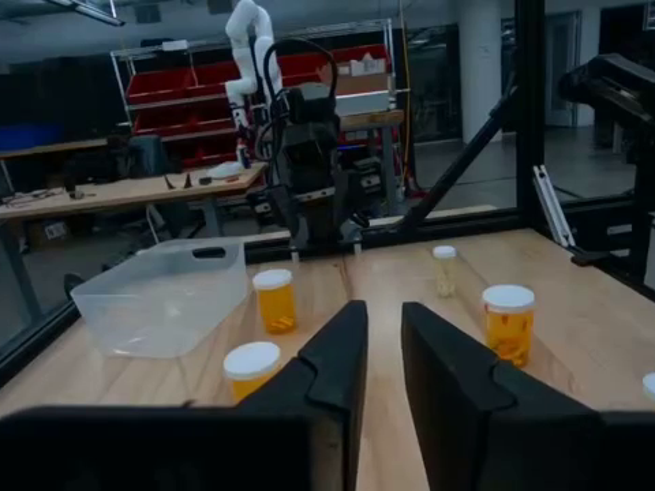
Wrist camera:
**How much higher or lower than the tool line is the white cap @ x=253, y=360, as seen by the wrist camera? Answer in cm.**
Down: 14.5 cm

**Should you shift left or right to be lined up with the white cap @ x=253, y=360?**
Left

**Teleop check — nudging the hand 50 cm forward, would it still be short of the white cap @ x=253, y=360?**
Nope

